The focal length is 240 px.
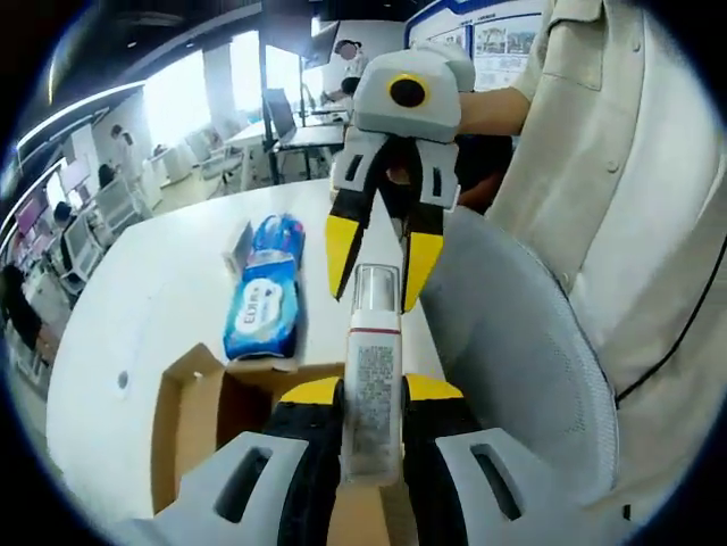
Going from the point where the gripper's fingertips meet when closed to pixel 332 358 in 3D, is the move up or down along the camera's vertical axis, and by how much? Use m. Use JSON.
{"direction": "down", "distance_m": 0.074}

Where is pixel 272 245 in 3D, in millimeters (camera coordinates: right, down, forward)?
(-190, -49, 426)

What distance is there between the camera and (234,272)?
0.427 meters

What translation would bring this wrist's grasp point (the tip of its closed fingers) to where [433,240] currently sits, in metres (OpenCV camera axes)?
(0.039, -0.069, 0.015)

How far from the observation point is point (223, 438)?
0.162 metres

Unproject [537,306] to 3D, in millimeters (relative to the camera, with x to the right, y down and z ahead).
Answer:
(195, 42, 232)

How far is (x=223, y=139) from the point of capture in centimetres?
240.5

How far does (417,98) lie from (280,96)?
1046mm

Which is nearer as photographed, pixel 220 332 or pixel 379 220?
pixel 220 332

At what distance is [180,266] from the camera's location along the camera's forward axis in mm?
464

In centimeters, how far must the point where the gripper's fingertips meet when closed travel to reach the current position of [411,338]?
23.5

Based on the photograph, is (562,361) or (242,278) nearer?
(562,361)

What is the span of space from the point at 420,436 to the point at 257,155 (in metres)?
3.040

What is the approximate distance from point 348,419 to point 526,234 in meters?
0.302

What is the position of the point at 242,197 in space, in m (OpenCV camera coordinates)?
(-0.444, -0.251, 0.708)

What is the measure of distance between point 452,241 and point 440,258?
0.125ft

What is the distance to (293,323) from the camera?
1.070 feet

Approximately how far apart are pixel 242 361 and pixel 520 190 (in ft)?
1.509

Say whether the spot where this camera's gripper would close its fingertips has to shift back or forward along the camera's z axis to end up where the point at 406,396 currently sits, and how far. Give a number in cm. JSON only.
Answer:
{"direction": "back", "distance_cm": 3.0}

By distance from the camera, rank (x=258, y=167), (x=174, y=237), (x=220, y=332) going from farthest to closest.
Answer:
(x=258, y=167), (x=174, y=237), (x=220, y=332)

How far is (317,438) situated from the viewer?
0.197 ft

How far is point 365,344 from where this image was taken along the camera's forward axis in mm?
114

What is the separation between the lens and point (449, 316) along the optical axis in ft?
1.169

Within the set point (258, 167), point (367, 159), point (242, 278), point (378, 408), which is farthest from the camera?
point (258, 167)

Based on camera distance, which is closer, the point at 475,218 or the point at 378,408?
the point at 378,408

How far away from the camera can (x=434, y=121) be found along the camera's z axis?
13.9 cm

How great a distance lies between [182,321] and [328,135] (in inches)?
33.86
